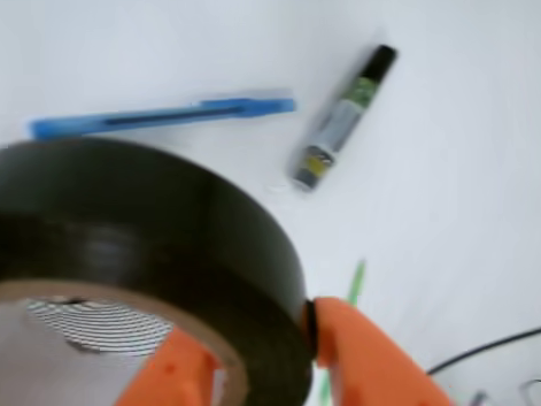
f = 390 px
distance from camera to the surface at (512, 123) - 42 cm
measured distance the surface at (517, 67) to the surface at (353, 228) - 23 cm
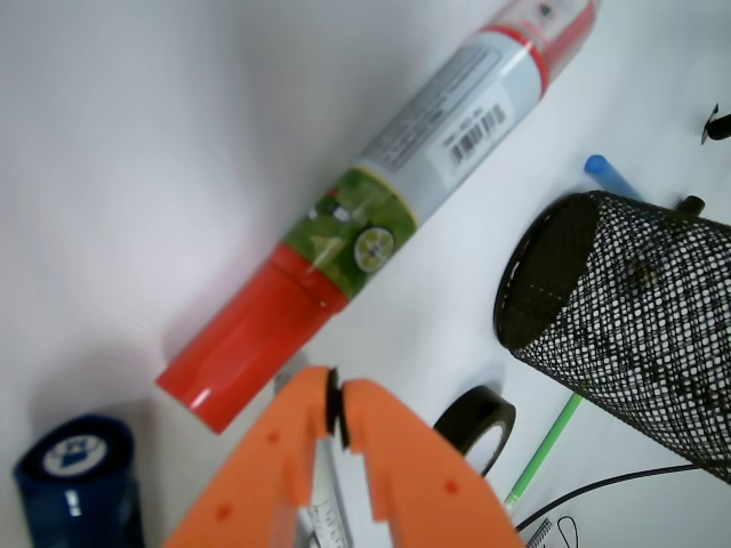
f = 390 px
distance from camera to the surface at (344, 90) - 8 cm
measured distance the surface at (40, 368) to the surface at (344, 90) - 7 cm
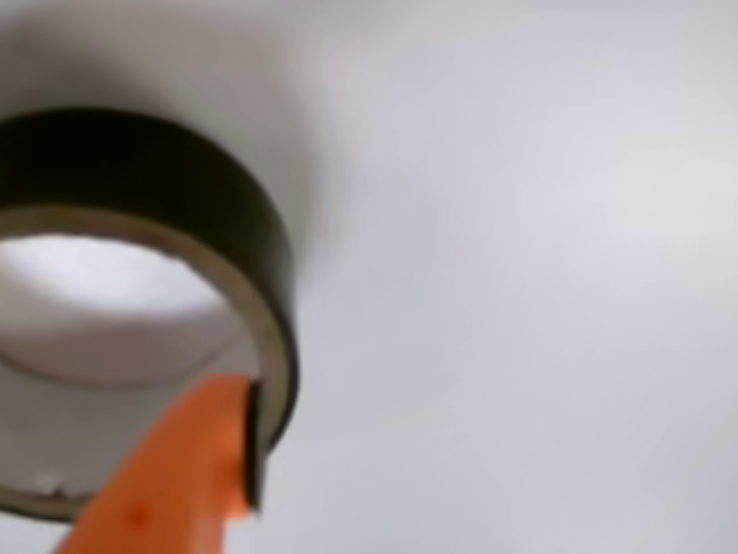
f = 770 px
distance from camera to the surface at (12, 105) - 8 cm
measured distance the surface at (684, 464) to the surface at (423, 339) - 6 cm
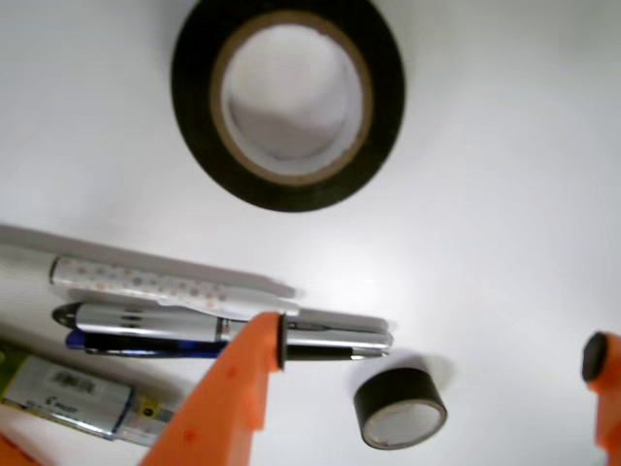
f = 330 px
distance from camera to the surface at (49, 268) - 11 cm
measured distance the surface at (317, 275) to the surface at (390, 100) - 7 cm
